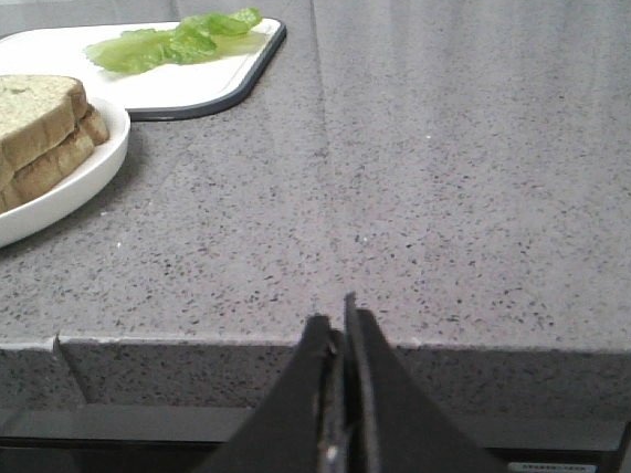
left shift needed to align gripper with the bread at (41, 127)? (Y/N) Y
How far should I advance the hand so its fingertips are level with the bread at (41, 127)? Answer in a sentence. The along-axis distance from the fingertips to the bread at (41, 127) works out to 0.186 m.
